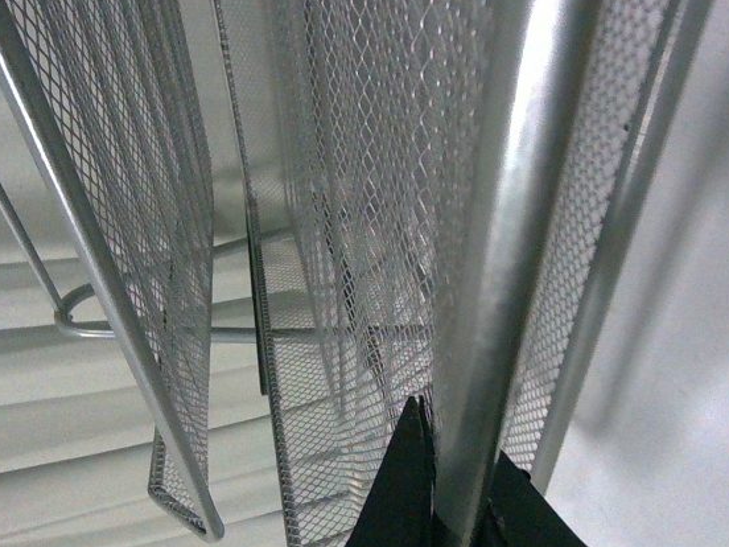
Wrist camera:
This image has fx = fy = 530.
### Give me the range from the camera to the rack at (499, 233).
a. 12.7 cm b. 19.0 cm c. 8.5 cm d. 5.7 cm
d

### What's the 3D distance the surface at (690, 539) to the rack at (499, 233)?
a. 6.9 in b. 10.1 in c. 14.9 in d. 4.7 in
a

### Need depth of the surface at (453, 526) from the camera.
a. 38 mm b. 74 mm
b

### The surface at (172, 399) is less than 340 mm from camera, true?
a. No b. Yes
b

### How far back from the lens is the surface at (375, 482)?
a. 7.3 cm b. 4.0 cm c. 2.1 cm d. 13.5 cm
a

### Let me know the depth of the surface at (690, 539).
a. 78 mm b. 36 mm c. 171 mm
c

